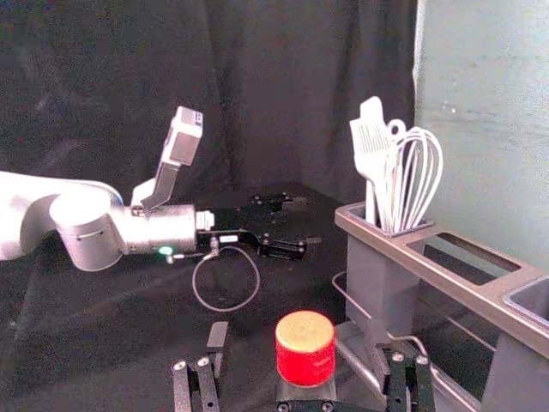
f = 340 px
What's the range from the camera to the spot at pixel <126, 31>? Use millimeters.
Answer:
661 mm.
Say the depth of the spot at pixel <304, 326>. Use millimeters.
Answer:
168 mm.
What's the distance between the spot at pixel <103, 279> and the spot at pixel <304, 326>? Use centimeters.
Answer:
45.3 cm.
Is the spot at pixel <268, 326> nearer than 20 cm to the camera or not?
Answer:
Nope.
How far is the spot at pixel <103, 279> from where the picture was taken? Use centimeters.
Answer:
52.0 cm.
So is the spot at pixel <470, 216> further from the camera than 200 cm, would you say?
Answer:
Nope.
